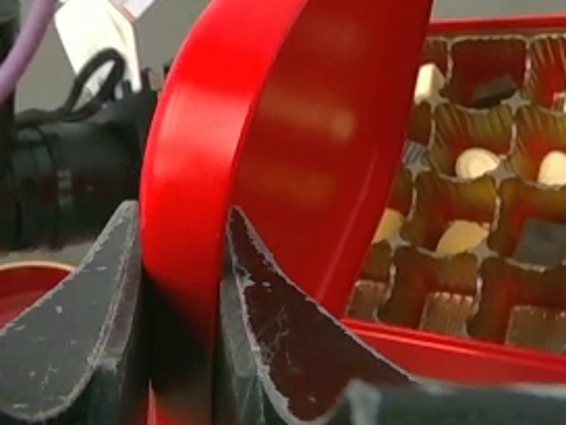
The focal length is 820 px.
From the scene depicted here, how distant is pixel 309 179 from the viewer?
21.4cm

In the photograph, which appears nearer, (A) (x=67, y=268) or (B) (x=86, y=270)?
(B) (x=86, y=270)

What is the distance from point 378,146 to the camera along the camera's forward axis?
11.09 inches

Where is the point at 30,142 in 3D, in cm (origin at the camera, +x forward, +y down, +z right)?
(33.9, -3.0, -10.8)

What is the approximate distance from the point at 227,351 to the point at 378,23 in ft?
0.556

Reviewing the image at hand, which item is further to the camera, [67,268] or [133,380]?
[67,268]

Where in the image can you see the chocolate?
[550,171]

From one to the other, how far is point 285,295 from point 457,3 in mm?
475

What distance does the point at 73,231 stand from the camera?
351mm

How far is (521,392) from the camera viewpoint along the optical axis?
37 mm

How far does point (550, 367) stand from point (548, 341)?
0.055 meters

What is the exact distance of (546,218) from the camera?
0.414m

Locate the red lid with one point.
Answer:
(312,25)

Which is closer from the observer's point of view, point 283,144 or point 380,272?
point 283,144

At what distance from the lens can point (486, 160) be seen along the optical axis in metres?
0.447

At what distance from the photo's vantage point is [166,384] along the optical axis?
11.8cm

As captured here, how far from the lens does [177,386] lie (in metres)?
0.118

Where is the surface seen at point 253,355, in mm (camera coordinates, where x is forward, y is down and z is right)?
(84, 14, -3)

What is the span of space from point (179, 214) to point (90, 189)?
0.826 feet
